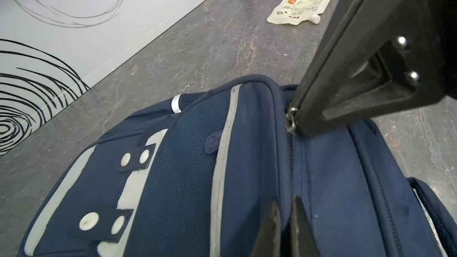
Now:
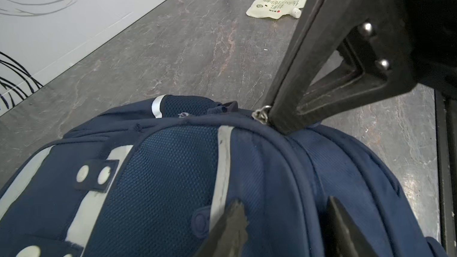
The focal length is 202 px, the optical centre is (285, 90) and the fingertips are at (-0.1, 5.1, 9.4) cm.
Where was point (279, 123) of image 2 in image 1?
[305, 127]
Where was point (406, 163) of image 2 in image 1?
[426, 169]
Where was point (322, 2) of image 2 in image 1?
[355, 11]
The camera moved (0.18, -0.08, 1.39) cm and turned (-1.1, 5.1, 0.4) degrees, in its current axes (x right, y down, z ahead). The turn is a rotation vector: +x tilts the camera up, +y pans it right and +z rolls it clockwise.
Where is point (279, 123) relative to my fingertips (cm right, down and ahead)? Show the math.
Match in image 1: (305, 127)
Lens distortion: small
Without the rotation = (305, 127) rotated by (1.1, -5.1, -0.4) degrees = (287, 123)
Disparity in x = 287 - 279 = 8 px, too small to triangulate
Depth: about 10.9 cm
Right of the camera = (x - centre x) * depth / focal length = (279 - 285) * 10.9 / 202 = -0.3 cm
Down from the camera = (y - centre y) * depth / focal length = (123 - 90) * 10.9 / 202 = 1.8 cm
From the fingertips = (right, down, depth) - fingertips = (-0.3, 1.8, 10.9) - (-0.1, 5.1, 9.4) = (-0.2, -3.3, 1.5) cm
Between the fingers? no
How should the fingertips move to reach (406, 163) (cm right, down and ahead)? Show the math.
Match in image 1: (426, 169)
Lens distortion: small
Without the rotation = (426, 169) rotated by (1.1, -5.1, -0.4) degrees = (400, 160)
Disparity in x = 400 - 406 = -6 px, too small to triangulate
Depth: about 27.2 cm
Right of the camera: about 16.3 cm
Down from the camera: about 9.2 cm
From the fingertips = (right, down, depth) - fingertips = (16.3, 9.2, 27.2) - (-0.1, 5.1, 9.4) = (16.4, 4.1, 17.8) cm
Between the fingers? no
